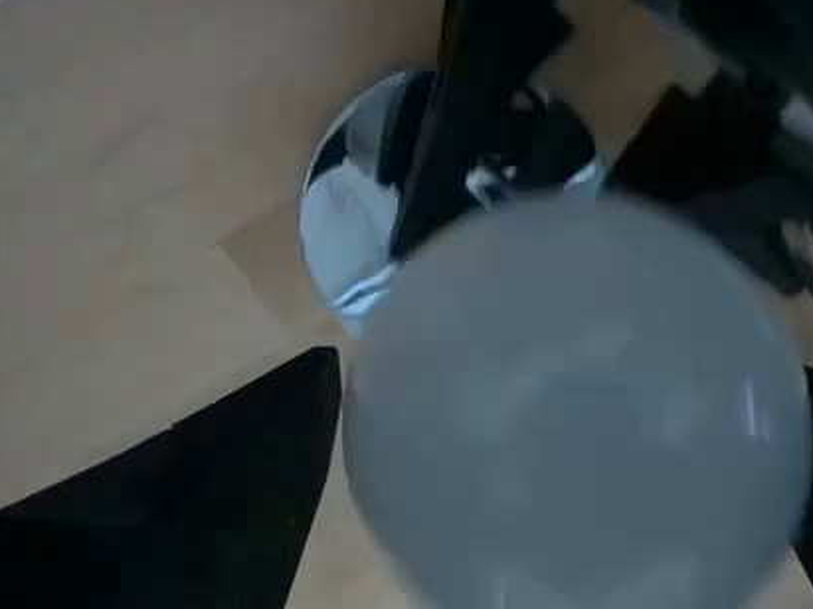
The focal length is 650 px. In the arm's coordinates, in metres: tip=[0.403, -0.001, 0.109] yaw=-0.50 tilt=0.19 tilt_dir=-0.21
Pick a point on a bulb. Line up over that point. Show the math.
Bulb: at (580, 424)
Where the gripper would land: (533, 365)
Offset right in the picture ≈ -0.002 m
Offset up in the picture ≈ 0.008 m (measured in the arm's xy plane; from this camera angle, the point appears below the landing spot)
Picture right, in the arm's axes = (cos(yaw), sin(yaw)) = (cos(-0.50), sin(-0.50)) = (0.878, -0.479)
Picture up, in the arm's axes = (-sin(yaw), cos(yaw)) = (0.479, 0.878)
Move = offset right × picture right + offset up × picture up = -0.002 × (0.878, -0.479) + 0.008 × (0.479, 0.878) = (0.002, 0.008) m
Goal = tip + move = (0.403, -0.001) + (0.002, 0.008) = (0.405, 0.007) m
Distance to move = √(0.002² + 0.008²) = 0.008 m
Lined up already (within 0.02 m)? 0.008 < 0.02, so yes
